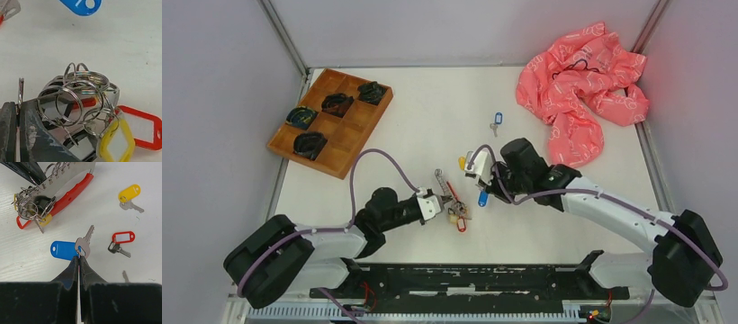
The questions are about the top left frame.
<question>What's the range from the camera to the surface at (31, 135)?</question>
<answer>9.9 cm.</answer>
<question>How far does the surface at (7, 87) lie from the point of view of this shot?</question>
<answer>25.5 cm.</answer>
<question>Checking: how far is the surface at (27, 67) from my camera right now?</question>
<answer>26.0 cm.</answer>
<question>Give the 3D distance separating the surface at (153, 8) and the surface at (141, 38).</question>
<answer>3.0 cm.</answer>
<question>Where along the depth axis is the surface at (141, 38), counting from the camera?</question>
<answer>25.2 cm.</answer>
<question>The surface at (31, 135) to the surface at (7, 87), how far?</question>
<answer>16.3 cm.</answer>
